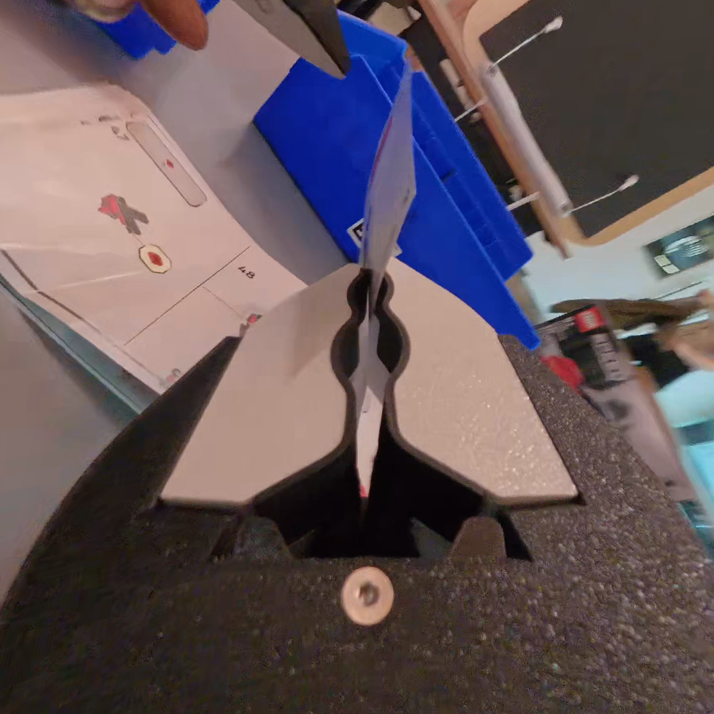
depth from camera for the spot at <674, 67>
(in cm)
~44.4 cm
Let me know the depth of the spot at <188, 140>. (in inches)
~10.2 in
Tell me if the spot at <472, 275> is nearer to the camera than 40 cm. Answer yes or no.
yes
